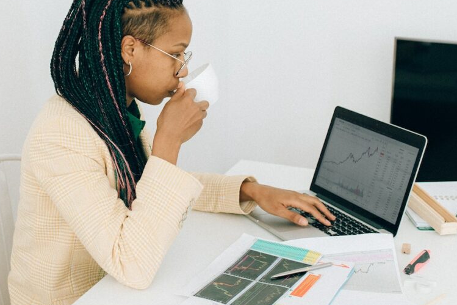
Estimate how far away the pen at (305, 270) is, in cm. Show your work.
Edge pixels: (270, 278), (332, 263)
Real size across the line of sight: about 11.9 cm
Size in pixels = sqrt((332 - 270)^2 + (278 - 263)^2) = 64 px
Focal length: about 620 px
Distance from the camera = focal length * real size / size in pixels = 620 * 11.9 / 64 = 115.3 cm
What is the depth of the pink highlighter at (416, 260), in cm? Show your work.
Edge pixels: (404, 274), (429, 250)
Real size across the line of sight: about 6.7 cm
Size in pixels = sqrt((429 - 404)^2 + (274 - 250)^2) = 35 px
Distance from the camera = focal length * real size / size in pixels = 620 * 6.7 / 35 = 118.7 cm
